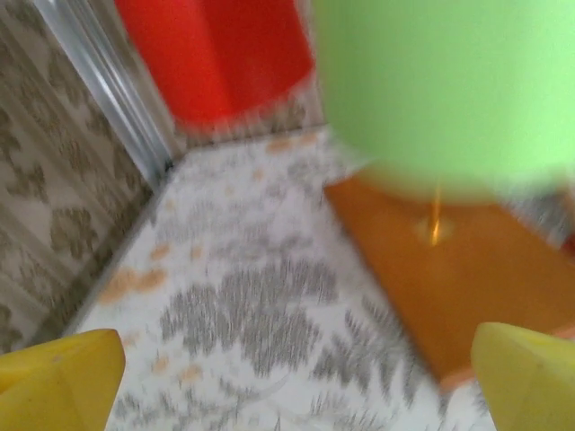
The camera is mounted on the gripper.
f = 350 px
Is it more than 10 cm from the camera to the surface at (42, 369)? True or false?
False
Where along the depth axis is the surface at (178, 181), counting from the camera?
47.7 cm
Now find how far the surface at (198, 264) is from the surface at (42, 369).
27.6 cm
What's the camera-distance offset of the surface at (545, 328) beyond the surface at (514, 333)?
11.5 cm
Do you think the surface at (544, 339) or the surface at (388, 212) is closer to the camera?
The surface at (544, 339)
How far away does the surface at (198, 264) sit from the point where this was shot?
34.2 cm
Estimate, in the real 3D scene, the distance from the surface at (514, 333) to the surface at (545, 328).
15.2 cm
